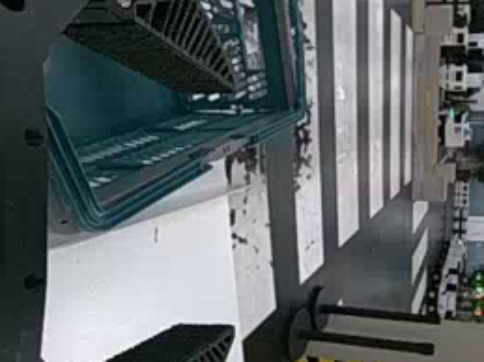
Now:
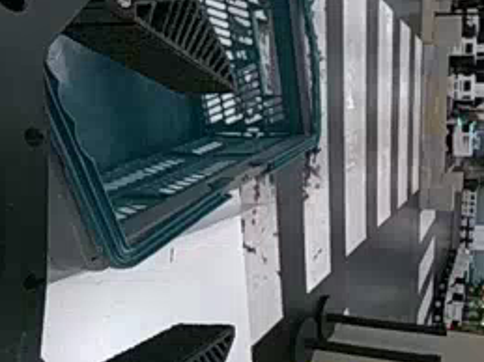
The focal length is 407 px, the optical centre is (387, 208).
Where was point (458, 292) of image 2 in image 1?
[452, 282]
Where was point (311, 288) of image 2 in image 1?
[304, 279]
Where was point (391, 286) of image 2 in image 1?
[384, 278]
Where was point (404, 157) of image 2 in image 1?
[396, 148]
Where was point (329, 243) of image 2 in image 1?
[322, 235]
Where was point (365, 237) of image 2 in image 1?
[357, 229]
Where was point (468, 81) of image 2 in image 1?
[459, 71]
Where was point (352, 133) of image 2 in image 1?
[343, 124]
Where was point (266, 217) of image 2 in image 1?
[257, 208]
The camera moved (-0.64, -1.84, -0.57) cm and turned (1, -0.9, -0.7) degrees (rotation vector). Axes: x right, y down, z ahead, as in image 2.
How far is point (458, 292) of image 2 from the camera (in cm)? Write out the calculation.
Match in image 1: (452, 282)
Lens distortion: small
Corrected for the turn = (452, 282) rotated by (-1, 0.9, 0.7) degrees = (458, 290)
Parallax in y = 290 - 292 = -2 px, too small to triangulate
Depth ≈ 1010.5 cm
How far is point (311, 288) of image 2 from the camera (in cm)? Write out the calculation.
Match in image 1: (304, 279)
Lens distortion: small
Corrected for the turn = (304, 279) rotated by (-1, 0.9, 0.7) degrees = (309, 285)
Parallax in y = 285 - 288 = -3 px, too small to triangulate
Depth ≈ 269.3 cm
